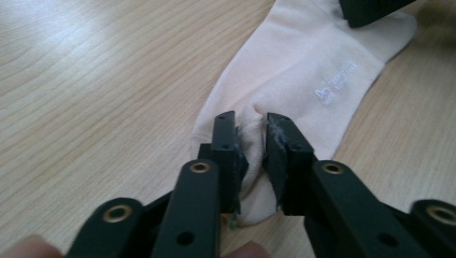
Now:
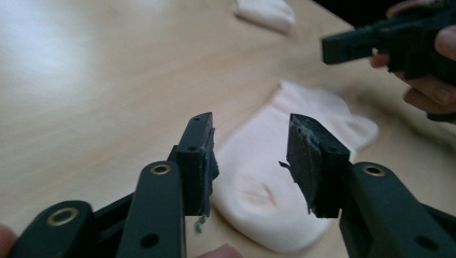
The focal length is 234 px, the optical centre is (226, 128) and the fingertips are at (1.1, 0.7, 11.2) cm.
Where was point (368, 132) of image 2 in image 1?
[401, 33]
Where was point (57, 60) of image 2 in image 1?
out of view
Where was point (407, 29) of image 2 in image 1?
out of view
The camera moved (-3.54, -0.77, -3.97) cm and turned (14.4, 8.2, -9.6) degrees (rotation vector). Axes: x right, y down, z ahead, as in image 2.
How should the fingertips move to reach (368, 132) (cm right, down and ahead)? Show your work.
Same point in image 1: (401, 33)
Lens distortion: small
With the camera's turn undone = (401, 33) rotated by (-14.4, -8.2, 9.6) degrees = (353, 125)
Shift in x = 353 - 368 = -15 px
Pixels from centre = 353 - 226 = 127 px
Depth = (focal length * move right - pixels from centre * move ahead) / shift = (234 * (-3.54) - 127 * (-3.97)) / (-15) = (-828.36 - (-504.19)) / (-15) = -324.17 / (-15) = 21.6 cm
Right of the camera = (x - centre x) * depth / focal length = (368 - 226) * 21.6 / 234 = 13.1 cm
Down from the camera = (y - centre y) * depth / focal length = (132 - 128) * 21.6 / 234 = 0.4 cm
Offset = (right, down, depth) - fingertips = (13.1, 0.4, 21.6) - (1.1, 0.7, 11.2) = (12.0, -0.3, 10.4) cm
If I closed now, would that point be between the fingertips? no
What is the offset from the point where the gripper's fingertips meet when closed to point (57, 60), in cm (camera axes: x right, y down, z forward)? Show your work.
Same point in image 1: out of view, so can't triangulate
Depth by eye: about 16.3 cm
Right of the camera: about -12.0 cm
Down from the camera: about -4.8 cm
Offset = (right, down, depth) - fingertips = (-12.0, -4.8, 16.3) - (1.1, 0.7, 11.2) = (-13.1, -5.5, 5.1) cm
If I closed now, would that point be between the fingertips? no
